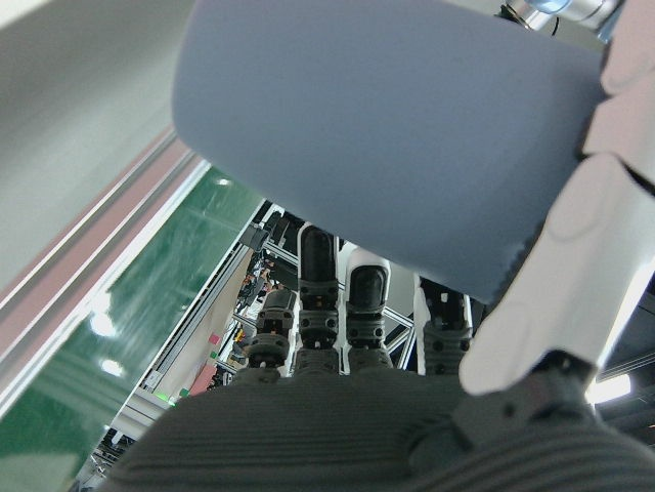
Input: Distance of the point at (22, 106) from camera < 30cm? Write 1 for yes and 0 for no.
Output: 0
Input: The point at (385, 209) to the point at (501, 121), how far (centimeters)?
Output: 3.3
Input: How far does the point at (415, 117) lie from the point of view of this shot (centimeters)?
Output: 10.8
